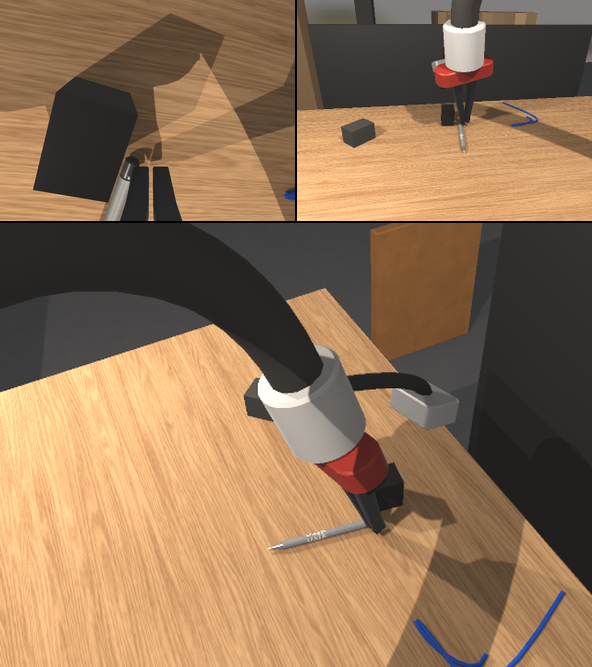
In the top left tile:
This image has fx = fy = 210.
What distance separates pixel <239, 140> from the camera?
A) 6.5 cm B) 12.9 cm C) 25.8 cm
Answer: B)
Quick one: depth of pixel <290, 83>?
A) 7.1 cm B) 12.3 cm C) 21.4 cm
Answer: B)
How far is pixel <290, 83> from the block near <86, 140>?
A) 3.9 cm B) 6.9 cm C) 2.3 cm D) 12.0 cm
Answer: D)
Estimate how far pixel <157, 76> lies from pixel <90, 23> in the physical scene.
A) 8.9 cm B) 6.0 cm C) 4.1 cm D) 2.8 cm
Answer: C)
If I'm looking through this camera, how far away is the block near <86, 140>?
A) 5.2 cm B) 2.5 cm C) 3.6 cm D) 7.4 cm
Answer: D)
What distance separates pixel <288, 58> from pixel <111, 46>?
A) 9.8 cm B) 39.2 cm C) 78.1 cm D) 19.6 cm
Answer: A)
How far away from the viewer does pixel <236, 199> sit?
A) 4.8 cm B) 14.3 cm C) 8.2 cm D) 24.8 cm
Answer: B)
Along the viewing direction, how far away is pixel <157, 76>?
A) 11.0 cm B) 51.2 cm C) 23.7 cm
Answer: A)
